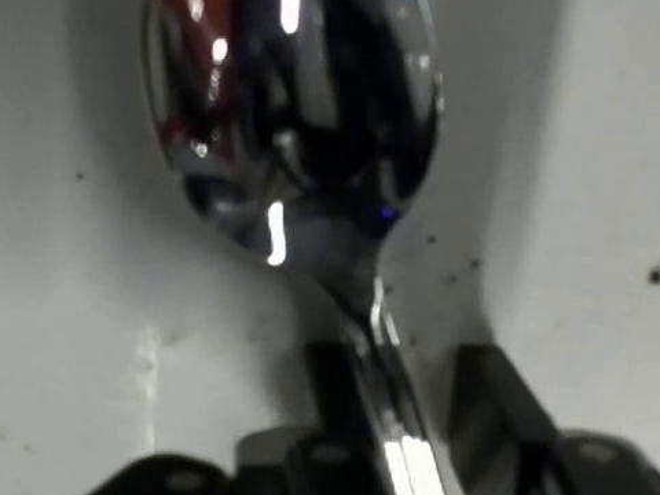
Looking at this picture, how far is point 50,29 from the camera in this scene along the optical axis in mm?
161

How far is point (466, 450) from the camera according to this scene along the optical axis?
17.0cm

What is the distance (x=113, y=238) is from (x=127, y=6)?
38 millimetres

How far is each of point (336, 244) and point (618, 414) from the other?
2.53 inches

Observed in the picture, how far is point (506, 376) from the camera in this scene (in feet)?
0.529

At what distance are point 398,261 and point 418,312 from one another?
0.010 metres

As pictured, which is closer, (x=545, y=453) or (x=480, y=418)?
(x=545, y=453)

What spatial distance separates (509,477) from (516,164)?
0.175 feet

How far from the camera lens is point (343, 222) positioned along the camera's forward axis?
0.155 metres

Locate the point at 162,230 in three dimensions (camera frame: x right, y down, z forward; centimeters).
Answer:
(-2.9, -0.3, 17.1)

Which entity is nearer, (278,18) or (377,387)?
(278,18)

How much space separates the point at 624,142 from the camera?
171 millimetres

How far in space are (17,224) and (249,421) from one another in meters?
0.054

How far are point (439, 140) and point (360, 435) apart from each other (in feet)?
0.174

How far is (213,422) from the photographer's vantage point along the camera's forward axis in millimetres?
181

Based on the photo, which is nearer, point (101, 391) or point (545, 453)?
point (545, 453)

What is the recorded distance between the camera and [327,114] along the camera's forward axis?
0.480ft

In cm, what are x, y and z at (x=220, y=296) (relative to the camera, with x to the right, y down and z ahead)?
(-1.9, 0.9, 17.5)

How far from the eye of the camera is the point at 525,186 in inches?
6.78

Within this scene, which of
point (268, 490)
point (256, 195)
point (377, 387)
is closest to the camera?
point (268, 490)

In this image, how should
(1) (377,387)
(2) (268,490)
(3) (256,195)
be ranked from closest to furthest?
(2) (268,490) → (3) (256,195) → (1) (377,387)

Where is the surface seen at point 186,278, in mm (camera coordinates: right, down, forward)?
(-25, 5, 173)

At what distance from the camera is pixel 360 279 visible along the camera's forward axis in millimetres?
165
